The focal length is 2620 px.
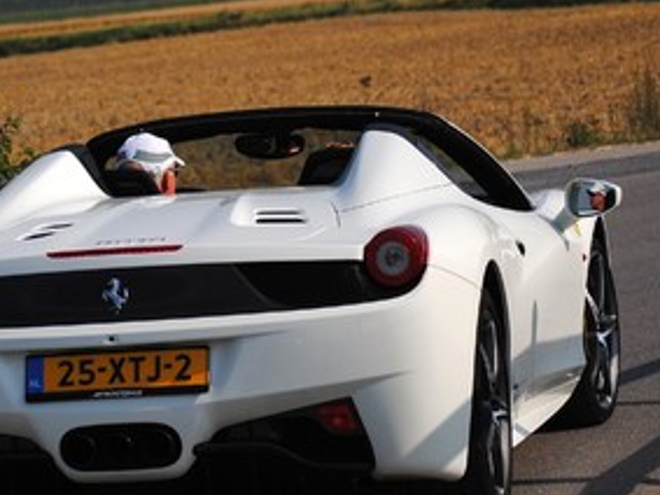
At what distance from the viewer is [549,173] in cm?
2562

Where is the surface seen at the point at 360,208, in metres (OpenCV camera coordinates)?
(0.09, -0.11, 7.82)

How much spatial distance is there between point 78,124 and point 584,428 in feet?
157

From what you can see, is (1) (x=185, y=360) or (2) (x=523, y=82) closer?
(1) (x=185, y=360)

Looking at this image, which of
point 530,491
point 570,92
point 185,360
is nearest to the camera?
point 185,360

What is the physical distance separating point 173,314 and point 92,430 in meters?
0.39

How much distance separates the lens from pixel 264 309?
717 cm

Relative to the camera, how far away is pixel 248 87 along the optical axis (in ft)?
247

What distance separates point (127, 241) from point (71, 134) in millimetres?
43737

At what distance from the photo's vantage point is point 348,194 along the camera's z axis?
797cm

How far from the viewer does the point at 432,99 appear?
54.4 meters

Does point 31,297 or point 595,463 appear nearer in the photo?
point 31,297

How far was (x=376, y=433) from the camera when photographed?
7.20 meters

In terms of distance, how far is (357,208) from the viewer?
7.82m

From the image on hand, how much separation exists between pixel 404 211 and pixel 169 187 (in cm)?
130

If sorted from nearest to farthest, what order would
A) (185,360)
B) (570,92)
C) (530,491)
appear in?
1. (185,360)
2. (530,491)
3. (570,92)

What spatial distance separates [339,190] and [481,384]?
0.83 m

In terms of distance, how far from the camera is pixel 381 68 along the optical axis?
78.2 meters

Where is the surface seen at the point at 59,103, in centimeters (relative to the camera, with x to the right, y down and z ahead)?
(-765, -406, 7387)

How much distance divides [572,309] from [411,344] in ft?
7.57

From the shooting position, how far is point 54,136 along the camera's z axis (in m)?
50.4

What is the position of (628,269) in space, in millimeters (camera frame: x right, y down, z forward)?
(1782, 132, 15767)
